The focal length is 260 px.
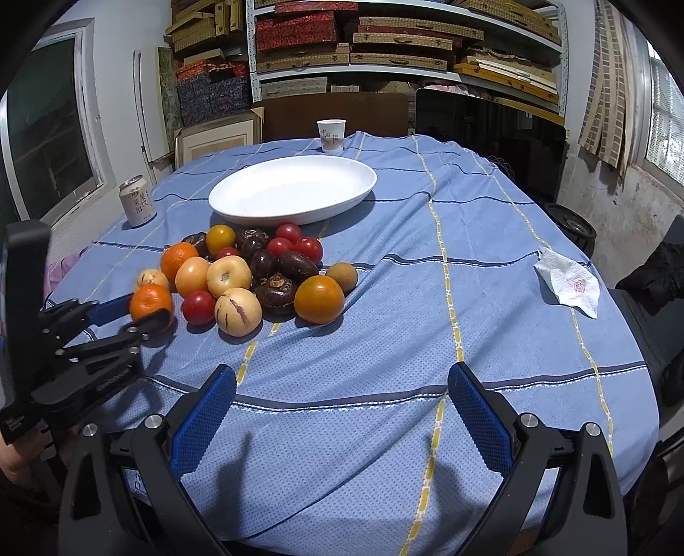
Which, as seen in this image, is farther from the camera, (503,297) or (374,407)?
(503,297)

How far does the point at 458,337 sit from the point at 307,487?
0.456 feet

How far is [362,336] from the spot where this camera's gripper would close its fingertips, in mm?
72

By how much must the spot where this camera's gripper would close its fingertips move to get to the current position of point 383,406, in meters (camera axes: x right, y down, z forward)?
(0.022, 0.031, 0.013)

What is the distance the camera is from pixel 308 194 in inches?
15.16

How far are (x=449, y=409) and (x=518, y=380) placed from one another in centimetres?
6.4

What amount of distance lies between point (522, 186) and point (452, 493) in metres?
1.702

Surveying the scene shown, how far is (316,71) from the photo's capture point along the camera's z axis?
106.4 cm

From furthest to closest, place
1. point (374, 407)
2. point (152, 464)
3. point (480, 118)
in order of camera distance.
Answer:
point (480, 118), point (374, 407), point (152, 464)

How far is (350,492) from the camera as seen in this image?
10.9cm

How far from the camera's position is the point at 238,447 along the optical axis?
0.127 m

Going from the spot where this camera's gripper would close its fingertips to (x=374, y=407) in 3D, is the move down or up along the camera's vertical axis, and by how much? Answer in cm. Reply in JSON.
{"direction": "down", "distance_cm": 3.1}

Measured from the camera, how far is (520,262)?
0.827ft

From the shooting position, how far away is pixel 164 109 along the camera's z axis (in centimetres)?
110.0

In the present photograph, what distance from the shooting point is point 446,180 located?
16.80 inches

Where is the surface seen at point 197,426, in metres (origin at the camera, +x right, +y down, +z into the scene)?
(-0.050, 0.046, 0.071)

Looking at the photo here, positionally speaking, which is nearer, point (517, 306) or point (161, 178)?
point (517, 306)

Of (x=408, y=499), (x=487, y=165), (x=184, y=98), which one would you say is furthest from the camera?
(x=184, y=98)

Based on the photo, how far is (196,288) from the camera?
0.701 ft

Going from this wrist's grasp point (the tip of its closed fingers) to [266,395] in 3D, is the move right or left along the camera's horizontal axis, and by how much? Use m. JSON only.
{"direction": "left", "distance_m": 0.052}

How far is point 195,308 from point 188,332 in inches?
1.08

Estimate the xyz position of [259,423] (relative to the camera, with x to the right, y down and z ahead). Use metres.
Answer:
(-0.052, 0.082, 0.144)

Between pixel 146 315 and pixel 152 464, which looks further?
pixel 146 315

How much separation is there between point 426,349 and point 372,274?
0.316 feet

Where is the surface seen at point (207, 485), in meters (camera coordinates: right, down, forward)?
(-0.078, 0.112, 0.105)

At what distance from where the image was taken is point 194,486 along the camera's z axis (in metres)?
0.104

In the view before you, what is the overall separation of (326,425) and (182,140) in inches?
72.73
